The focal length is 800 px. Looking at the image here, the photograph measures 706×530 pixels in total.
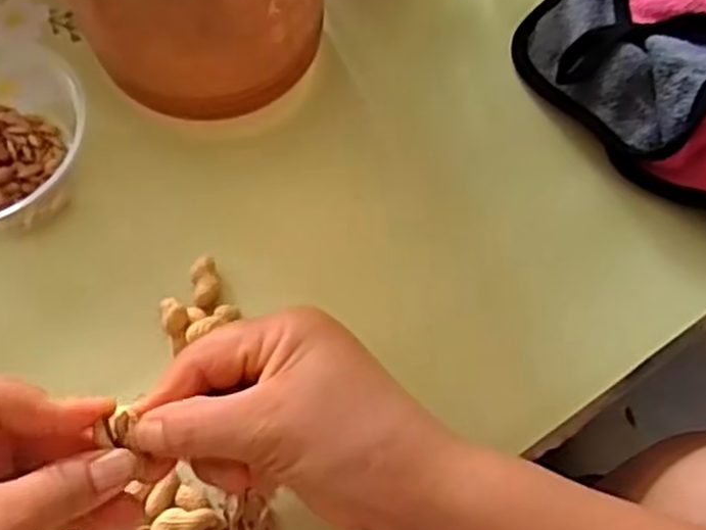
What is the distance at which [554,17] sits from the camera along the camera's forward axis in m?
0.46

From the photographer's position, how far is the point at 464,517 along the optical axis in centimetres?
27.6

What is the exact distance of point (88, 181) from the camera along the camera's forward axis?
431mm

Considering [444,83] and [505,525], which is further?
[444,83]

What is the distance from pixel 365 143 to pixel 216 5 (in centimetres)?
10.7

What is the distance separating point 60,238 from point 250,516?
6.94 inches

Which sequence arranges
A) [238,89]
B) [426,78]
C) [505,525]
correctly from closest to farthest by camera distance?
[505,525], [238,89], [426,78]

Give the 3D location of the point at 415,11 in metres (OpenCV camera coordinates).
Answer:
(0.037, -0.148, 0.480)

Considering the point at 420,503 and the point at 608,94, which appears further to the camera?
the point at 608,94

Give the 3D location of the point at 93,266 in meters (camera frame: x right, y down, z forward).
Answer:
(-0.132, 0.001, 0.422)

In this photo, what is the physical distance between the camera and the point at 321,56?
0.47 meters

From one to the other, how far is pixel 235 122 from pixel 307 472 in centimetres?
23.0

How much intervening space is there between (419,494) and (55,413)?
5.38 inches

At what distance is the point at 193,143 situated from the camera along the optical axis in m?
0.44

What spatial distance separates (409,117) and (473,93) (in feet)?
0.13

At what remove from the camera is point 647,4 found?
44.7 cm

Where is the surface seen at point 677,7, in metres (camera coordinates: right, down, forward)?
(0.180, -0.142, 0.442)

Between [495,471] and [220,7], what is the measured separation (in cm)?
24.1

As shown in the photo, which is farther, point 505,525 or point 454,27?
point 454,27

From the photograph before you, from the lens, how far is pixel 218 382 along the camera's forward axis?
1.023 ft

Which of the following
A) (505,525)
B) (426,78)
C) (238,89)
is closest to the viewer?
(505,525)

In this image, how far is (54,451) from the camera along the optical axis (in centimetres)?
31.3

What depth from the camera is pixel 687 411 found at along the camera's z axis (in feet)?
4.66
